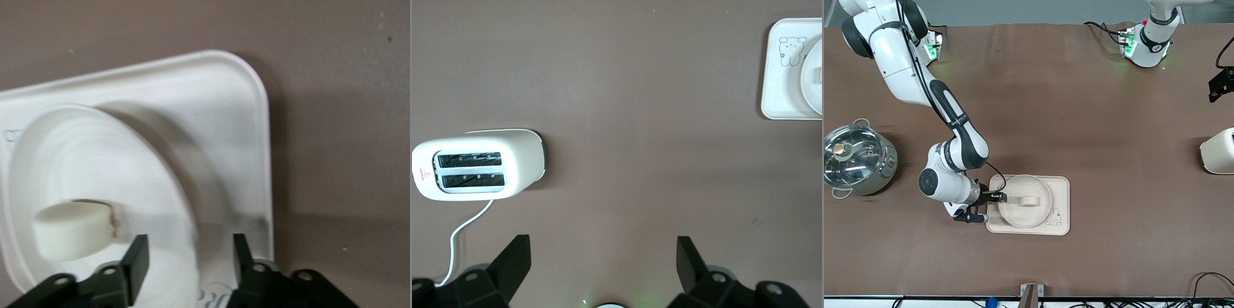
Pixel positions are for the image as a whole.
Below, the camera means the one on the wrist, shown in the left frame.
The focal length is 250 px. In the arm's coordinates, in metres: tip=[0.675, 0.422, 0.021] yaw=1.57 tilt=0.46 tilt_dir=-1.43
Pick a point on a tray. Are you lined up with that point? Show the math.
Tray: at (217, 115)
Where the gripper would land: (197, 238)
Gap right in the picture ~ 0.013 m
Gap up in the picture ~ 0.084 m
Picture right, in the arm's axes = (cos(yaw), sin(yaw)) = (cos(1.57), sin(1.57)) = (0.001, 1.000)
Picture up, in the arm's axes = (-sin(yaw), cos(yaw)) = (-1.000, 0.001)
Move = gap right * picture right + gap up * picture up = 0.013 * (0.001, 1.000) + 0.084 * (-1.000, 0.001) = (-0.084, 0.013) m
New position = tip + move = (0.675, 0.422) + (-0.084, 0.013) = (0.591, 0.435) m
Length of the move = sqrt((-0.084)**2 + 0.013**2) = 0.085 m
Lined up (within 0.02 m)? 0.085 >= 0.02, so no
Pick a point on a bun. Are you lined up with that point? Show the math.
Bun: at (74, 230)
Where the gripper would land: (197, 238)
Gap right in the picture ~ -0.083 m
Gap up in the picture ~ 0.003 m
Picture right, in the arm's axes = (cos(yaw), sin(yaw)) = (cos(1.57), sin(1.57)) = (0.001, 1.000)
Picture up, in the arm's axes = (-sin(yaw), cos(yaw)) = (-1.000, 0.001)
Move = gap right * picture right + gap up * picture up = -0.083 * (0.001, 1.000) + 0.003 * (-1.000, 0.001) = (-0.003, -0.083) m
New position = tip + move = (0.675, 0.422) + (-0.003, -0.083) = (0.672, 0.339) m
Length of the move = sqrt((-0.003)**2 + (-0.083)**2) = 0.083 m
Lined up (within 0.02 m)? 0.083 >= 0.02, so no
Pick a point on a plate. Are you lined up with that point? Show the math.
Plate: at (96, 154)
Where the gripper would land: (197, 238)
Gap right in the picture ~ -0.089 m
Gap up in the picture ~ 0.054 m
Picture right, in the arm's axes = (cos(yaw), sin(yaw)) = (cos(1.57), sin(1.57)) = (0.001, 1.000)
Picture up, in the arm's axes = (-sin(yaw), cos(yaw)) = (-1.000, 0.001)
Move = gap right * picture right + gap up * picture up = -0.089 * (0.001, 1.000) + 0.054 * (-1.000, 0.001) = (-0.054, -0.089) m
New position = tip + move = (0.675, 0.422) + (-0.054, -0.089) = (0.621, 0.333) m
Length of the move = sqrt((-0.054)**2 + (-0.089)**2) = 0.104 m
Lined up (within 0.02 m)? 0.104 >= 0.02, so no
